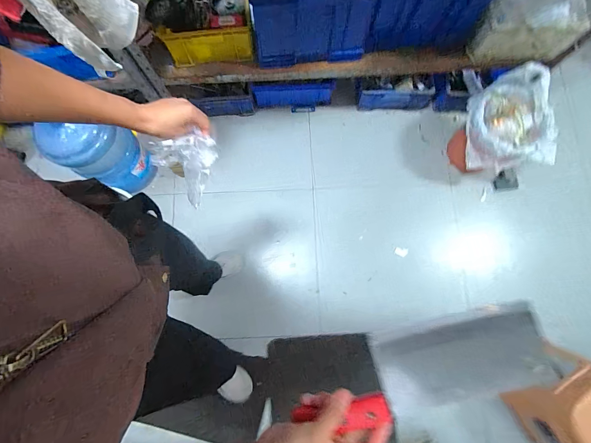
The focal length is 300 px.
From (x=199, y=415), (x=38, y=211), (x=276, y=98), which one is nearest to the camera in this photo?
(x=38, y=211)

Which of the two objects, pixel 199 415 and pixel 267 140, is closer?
pixel 199 415

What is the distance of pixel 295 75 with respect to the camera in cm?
106.8

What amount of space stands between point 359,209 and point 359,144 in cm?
30.0

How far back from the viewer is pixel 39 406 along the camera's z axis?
0.146m

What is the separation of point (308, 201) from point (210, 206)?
1.340 ft

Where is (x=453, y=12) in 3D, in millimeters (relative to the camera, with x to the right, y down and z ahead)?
(485, -642, 920)

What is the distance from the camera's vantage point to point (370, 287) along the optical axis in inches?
45.73

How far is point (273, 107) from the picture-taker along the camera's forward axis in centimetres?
130.4

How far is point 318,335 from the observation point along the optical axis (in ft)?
3.796

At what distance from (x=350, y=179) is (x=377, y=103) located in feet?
1.131

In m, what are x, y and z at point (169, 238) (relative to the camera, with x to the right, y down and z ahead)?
(-0.277, 0.037, 0.658)

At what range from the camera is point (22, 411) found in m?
0.141

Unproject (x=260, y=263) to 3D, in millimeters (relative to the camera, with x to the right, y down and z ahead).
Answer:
(-142, 172, 1213)

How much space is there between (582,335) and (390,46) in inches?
52.29

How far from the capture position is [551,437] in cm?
103.5

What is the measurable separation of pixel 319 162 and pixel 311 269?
0.472m

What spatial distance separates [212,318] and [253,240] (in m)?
0.341

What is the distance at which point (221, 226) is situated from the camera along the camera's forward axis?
4.046 feet

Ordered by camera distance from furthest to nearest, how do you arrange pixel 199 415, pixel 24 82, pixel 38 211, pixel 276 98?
pixel 276 98
pixel 199 415
pixel 24 82
pixel 38 211

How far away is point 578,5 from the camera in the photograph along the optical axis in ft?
3.006

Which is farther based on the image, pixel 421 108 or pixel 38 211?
pixel 421 108

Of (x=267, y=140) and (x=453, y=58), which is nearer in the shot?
(x=453, y=58)
